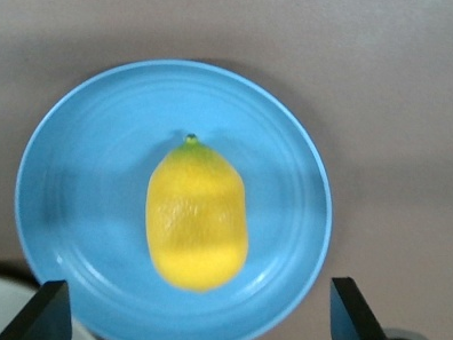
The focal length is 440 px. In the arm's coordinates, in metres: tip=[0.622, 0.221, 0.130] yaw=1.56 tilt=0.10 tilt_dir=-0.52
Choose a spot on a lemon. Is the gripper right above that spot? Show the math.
Lemon: pixel (196, 196)
Where the gripper would land: (215, 208)
Offset right in the image ≈ -0.010 m
Offset up in the image ≈ 0.006 m
Image right, in the arm's axes = (cos(yaw), sin(yaw)) = (cos(1.56), sin(1.56)) = (0.011, 1.000)
Image up, in the arm's axes = (-sin(yaw), cos(yaw)) = (-1.000, 0.011)
Move = offset right * image right + offset up * image up = -0.010 * (0.011, 1.000) + 0.006 * (-1.000, 0.011) = (-0.006, -0.010) m
New position = tip + move = (0.622, 0.221) + (-0.006, -0.010) = (0.616, 0.211) m
Distance to move = sqrt((-0.006)^2 + (-0.010)^2) = 0.012 m
Lined up (within 0.02 m)? 0.012 < 0.02, so yes
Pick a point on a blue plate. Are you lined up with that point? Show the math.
Blue plate: pixel (94, 152)
Where the gripper would land: (215, 208)
Offset right in the image ≈ -0.080 m
Offset up in the image ≈ 0.017 m
Image right, in the arm's axes = (cos(yaw), sin(yaw)) = (cos(1.56), sin(1.56)) = (0.011, 1.000)
Image up, in the arm's axes = (-sin(yaw), cos(yaw)) = (-1.000, 0.011)
Move = offset right * image right + offset up * image up = -0.080 * (0.011, 1.000) + 0.017 * (-1.000, 0.011) = (-0.018, -0.080) m
New position = tip + move = (0.622, 0.221) + (-0.018, -0.080) = (0.604, 0.141) m
Distance to move = sqrt((-0.018)^2 + (-0.080)^2) = 0.082 m
Lined up (within 0.02 m)? 0.082 >= 0.02, so no
